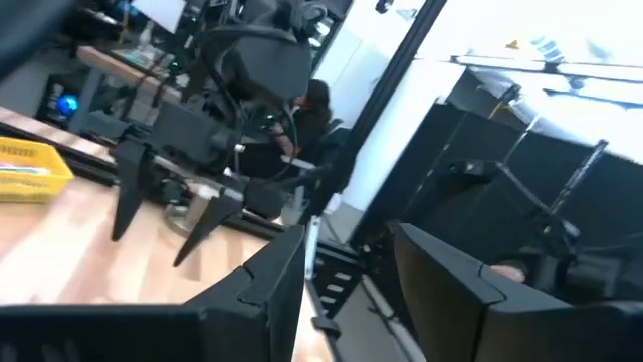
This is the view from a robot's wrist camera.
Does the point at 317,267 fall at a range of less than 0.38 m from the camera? no
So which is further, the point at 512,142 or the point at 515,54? the point at 515,54
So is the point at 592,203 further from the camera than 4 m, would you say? no
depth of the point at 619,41 ~2.19 m
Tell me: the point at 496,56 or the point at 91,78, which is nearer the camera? the point at 91,78
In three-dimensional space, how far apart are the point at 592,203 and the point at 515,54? ~1.54 m
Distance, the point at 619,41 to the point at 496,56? ~0.85 m
